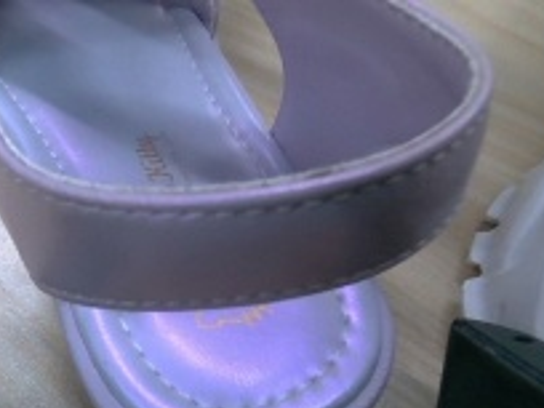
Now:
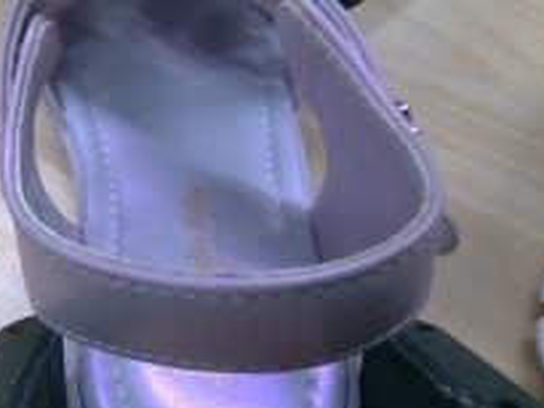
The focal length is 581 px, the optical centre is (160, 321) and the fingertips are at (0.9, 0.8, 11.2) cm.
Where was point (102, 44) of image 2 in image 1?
out of view
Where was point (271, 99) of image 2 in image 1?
[185, 33]
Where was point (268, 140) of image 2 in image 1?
[199, 74]
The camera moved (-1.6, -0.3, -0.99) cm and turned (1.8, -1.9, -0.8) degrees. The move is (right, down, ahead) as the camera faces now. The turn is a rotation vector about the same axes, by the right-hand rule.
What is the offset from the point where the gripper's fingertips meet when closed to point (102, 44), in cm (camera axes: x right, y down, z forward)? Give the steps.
In image 1: out of view, so can't triangulate
Depth ≈ 12.6 cm
Right of the camera = (x − centre x) × depth / focal length = (102 − 160) × 12.6 / 581 = -1.3 cm
Down from the camera = (y − centre y) × depth / focal length = (44 − 321) × 12.6 / 581 = -6.0 cm
From the fingertips = (right, down, depth) − fingertips = (-1.3, -6.0, 12.6) − (0.9, 0.8, 11.2) = (-2.2, -6.8, 1.4) cm
Is that point where the fingertips would close? no
